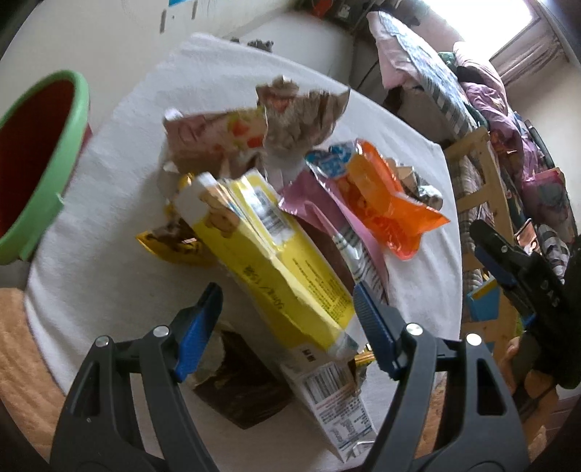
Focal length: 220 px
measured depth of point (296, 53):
1.050 meters
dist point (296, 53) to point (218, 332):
1.458 meters
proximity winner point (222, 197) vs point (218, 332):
Point (222, 197)
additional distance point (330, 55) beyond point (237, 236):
1.093 meters
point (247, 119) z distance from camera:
0.139 meters
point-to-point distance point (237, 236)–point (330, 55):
1.657 meters
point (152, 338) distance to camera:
0.064 meters
